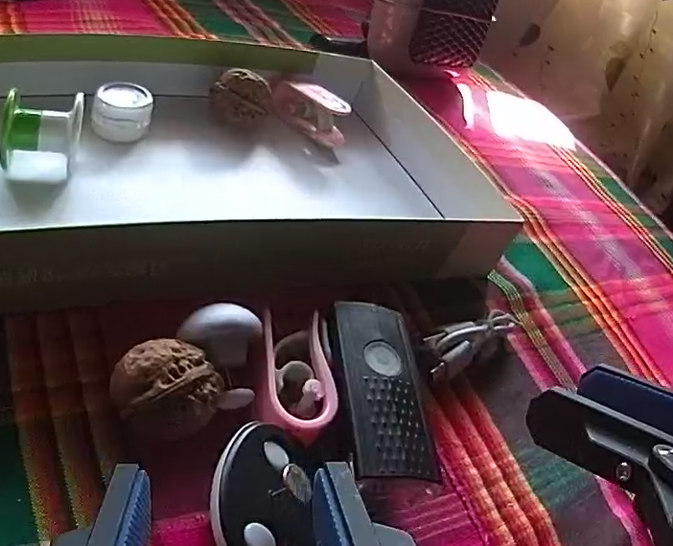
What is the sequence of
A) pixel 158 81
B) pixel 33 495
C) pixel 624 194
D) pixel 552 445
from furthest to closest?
pixel 624 194 > pixel 158 81 > pixel 552 445 > pixel 33 495

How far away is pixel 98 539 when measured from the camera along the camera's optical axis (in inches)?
3.26

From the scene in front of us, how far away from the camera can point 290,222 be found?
7.49 inches

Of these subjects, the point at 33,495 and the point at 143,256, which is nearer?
the point at 33,495

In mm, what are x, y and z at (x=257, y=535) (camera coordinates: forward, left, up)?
(125, 17, -60)

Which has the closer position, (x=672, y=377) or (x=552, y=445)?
(x=552, y=445)

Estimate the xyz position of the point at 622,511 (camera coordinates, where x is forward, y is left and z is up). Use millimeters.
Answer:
(202, -118, -89)

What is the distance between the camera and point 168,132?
0.266m

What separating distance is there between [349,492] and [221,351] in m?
0.075

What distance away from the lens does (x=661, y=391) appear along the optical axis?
0.571 feet

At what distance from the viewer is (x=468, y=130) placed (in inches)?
16.27

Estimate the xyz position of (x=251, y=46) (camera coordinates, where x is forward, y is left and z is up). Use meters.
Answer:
(0.295, 0.041, 0.121)

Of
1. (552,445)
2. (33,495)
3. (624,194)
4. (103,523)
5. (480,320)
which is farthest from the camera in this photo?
(624,194)

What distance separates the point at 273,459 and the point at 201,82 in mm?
217

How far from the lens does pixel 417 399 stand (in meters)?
0.174

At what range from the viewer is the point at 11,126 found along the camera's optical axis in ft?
0.613

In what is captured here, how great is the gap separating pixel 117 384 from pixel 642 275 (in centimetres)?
34.5

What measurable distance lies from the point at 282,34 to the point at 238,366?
1.121 feet

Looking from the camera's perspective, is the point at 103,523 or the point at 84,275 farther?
the point at 84,275

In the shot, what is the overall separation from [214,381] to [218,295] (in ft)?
0.165

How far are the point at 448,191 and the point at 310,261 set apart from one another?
11.6 cm

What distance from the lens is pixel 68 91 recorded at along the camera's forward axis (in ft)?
0.854

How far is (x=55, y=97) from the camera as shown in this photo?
10.17 inches
